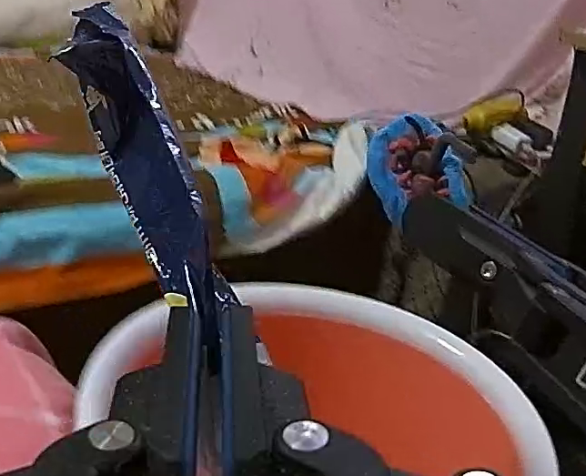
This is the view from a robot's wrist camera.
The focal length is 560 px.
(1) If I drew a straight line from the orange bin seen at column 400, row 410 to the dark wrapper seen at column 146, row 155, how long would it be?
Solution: Around 34.0 cm.
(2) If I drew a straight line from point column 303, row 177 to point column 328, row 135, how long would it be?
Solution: Around 29.3 cm.
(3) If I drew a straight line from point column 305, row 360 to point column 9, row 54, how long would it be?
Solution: Around 155.8 cm.
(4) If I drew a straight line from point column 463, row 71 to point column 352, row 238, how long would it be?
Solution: Around 51.8 cm.
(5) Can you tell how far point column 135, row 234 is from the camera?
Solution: Around 60.9 cm.
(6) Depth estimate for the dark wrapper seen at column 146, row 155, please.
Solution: Around 12.5 cm.
